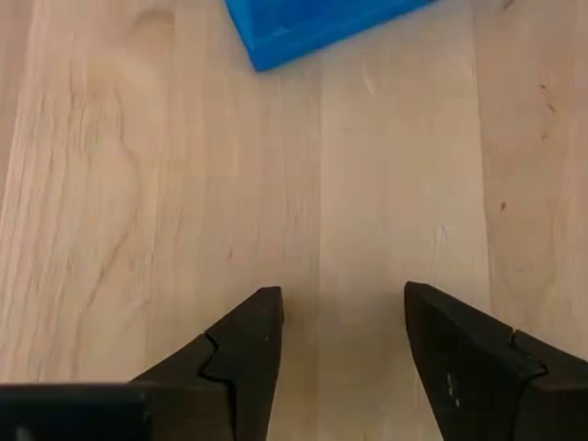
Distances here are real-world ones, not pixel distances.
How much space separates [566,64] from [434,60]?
36mm

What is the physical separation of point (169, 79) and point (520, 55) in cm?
9.6

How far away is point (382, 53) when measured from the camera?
0.356 feet

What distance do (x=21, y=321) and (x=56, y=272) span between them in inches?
0.60

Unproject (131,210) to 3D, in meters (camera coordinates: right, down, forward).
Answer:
(-0.043, -0.003, 0.106)

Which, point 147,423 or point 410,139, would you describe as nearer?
point 147,423

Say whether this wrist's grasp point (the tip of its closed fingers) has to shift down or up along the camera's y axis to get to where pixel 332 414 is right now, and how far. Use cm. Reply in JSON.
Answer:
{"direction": "down", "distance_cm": 2.7}

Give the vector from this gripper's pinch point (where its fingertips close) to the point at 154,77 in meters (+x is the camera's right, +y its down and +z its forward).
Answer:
(-0.052, -0.060, 0.002)

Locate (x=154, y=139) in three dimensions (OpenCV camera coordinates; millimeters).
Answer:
(-38, -22, 108)

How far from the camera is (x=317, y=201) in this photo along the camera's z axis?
0.103 metres

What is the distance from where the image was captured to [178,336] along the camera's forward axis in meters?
0.100

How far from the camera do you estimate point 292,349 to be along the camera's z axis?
0.098 m

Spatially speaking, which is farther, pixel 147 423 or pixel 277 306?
pixel 277 306

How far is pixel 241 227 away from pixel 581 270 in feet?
0.279

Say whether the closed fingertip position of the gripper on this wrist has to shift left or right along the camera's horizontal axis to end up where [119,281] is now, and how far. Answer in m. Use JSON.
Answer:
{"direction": "left", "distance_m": 0.058}

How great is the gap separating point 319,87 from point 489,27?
50 millimetres

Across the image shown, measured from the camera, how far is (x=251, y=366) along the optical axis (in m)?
0.070

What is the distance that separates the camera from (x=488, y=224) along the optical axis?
0.325 feet

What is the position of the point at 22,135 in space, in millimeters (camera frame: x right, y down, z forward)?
(-75, -23, 111)

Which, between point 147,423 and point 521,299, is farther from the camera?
point 521,299

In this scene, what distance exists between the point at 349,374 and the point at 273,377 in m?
0.019

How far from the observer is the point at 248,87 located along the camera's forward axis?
0.358 ft

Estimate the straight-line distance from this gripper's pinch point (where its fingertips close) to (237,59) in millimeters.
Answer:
71

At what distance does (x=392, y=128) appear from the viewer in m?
0.105

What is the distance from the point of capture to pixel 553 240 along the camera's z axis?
96 millimetres
